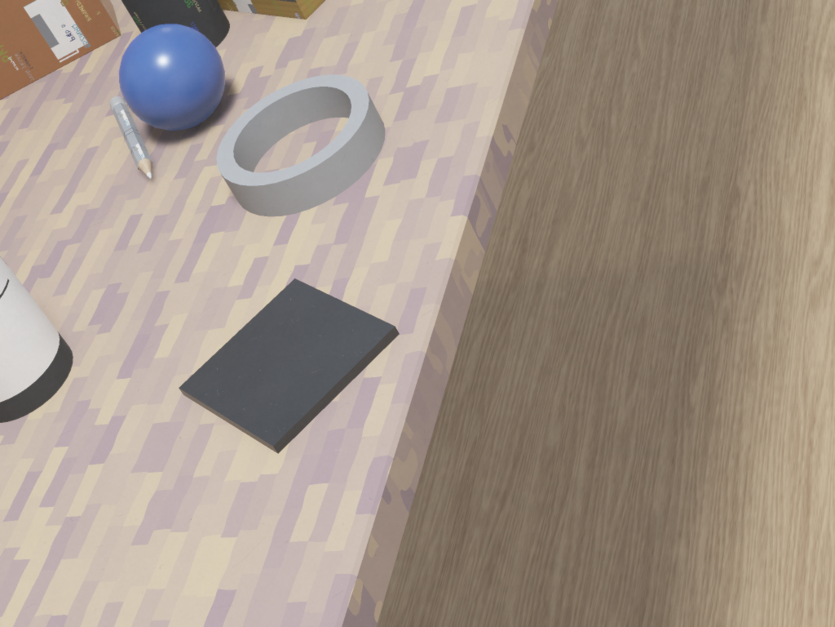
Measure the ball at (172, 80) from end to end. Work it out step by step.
Real size ≈ 6.6 cm
Edge pixels: (172, 24), (172, 130)
Size in the image = 130 − 24 = 106 px
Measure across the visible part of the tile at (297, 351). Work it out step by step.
Real size ≈ 8.7 cm
Edge pixels: (227, 421), (347, 303)
Size in the image = √((347 − 227)² + (421 − 303)²) = 168 px
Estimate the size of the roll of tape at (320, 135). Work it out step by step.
Real size ≈ 9.5 cm
Edge pixels: (228, 186), (374, 106)
Size in the image = √((374 − 228)² + (186 − 106)²) = 166 px
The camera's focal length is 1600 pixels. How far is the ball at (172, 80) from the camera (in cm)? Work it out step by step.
Depth = focal length × real size ÷ size in the image = 1600 × 6.6 ÷ 106 = 99.6 cm
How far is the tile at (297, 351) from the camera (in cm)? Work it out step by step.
Depth = focal length × real size ÷ size in the image = 1600 × 8.7 ÷ 168 = 82.9 cm
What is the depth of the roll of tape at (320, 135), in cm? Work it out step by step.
Depth = focal length × real size ÷ size in the image = 1600 × 9.5 ÷ 166 = 91.6 cm
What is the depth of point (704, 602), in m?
1.716
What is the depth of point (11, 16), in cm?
113.4
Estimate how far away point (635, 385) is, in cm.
198.5
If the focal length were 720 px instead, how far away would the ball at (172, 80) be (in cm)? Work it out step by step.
Depth = focal length × real size ÷ size in the image = 720 × 6.6 ÷ 106 = 44.8 cm
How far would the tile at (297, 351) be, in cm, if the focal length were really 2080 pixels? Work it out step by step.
Depth = focal length × real size ÷ size in the image = 2080 × 8.7 ÷ 168 = 107.7 cm
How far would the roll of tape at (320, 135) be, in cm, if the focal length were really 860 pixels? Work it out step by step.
Depth = focal length × real size ÷ size in the image = 860 × 9.5 ÷ 166 = 49.2 cm
